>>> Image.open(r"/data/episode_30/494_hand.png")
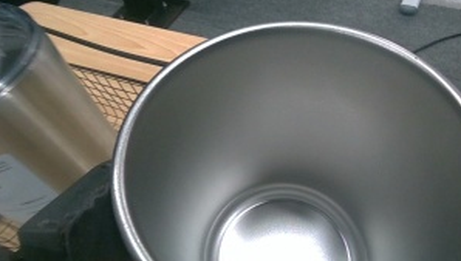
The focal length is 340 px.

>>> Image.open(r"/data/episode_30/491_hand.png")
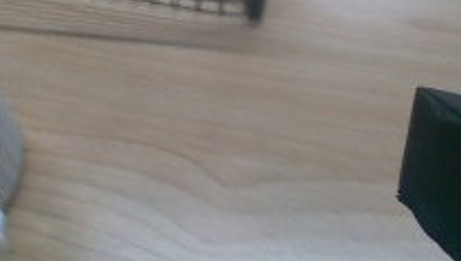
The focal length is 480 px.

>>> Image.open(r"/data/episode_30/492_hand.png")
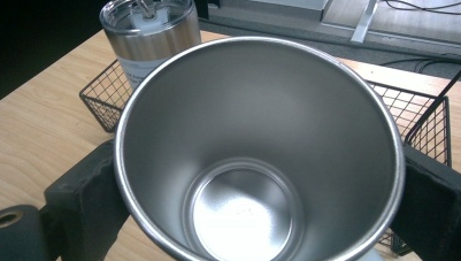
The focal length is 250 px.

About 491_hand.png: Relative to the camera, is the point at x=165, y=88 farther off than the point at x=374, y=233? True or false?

true

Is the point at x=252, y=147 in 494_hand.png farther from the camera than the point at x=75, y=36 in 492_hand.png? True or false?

false

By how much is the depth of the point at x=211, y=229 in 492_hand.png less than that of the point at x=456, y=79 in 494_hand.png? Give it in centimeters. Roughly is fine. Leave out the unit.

104

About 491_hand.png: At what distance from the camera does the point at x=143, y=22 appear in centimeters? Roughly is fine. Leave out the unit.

25

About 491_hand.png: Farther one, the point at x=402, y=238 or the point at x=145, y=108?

point at x=145, y=108

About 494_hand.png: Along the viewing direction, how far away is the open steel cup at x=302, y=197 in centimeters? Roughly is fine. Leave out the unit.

12

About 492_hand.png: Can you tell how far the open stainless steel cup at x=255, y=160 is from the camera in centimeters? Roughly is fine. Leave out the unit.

12

